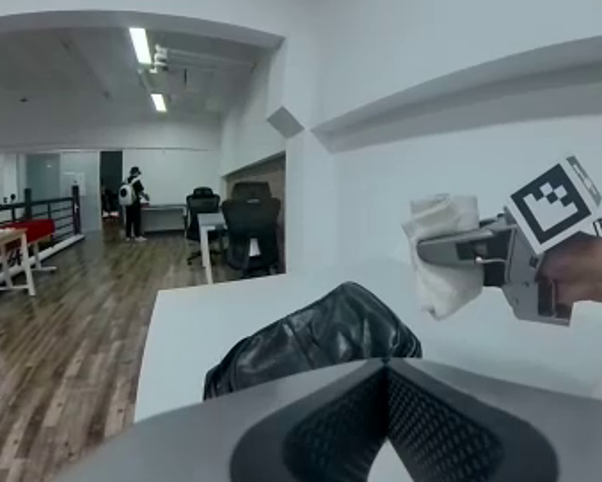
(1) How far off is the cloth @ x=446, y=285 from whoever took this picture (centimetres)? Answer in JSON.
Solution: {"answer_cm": 27.2}
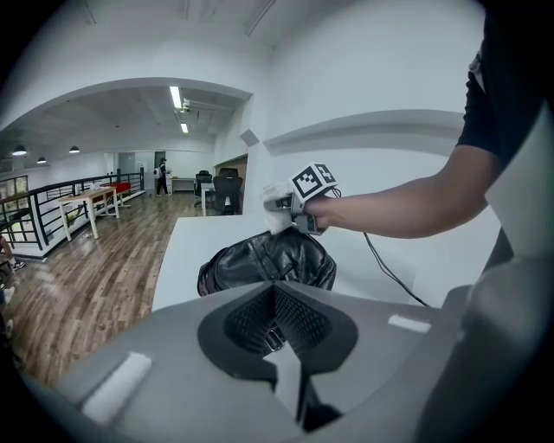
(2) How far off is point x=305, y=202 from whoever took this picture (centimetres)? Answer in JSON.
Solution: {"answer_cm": 27.6}
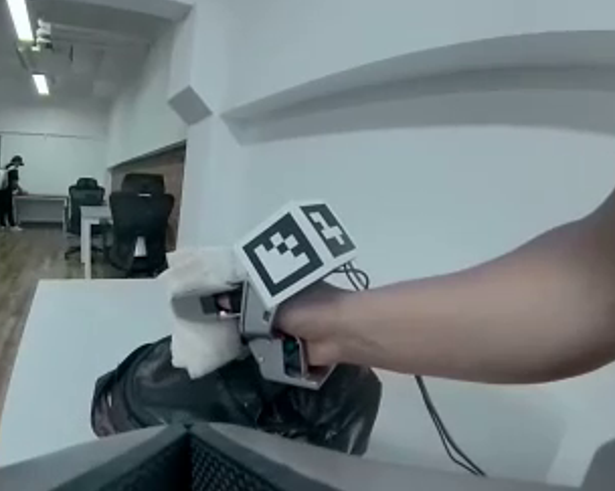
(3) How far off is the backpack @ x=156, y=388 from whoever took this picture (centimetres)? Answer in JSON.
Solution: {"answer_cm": 31.5}
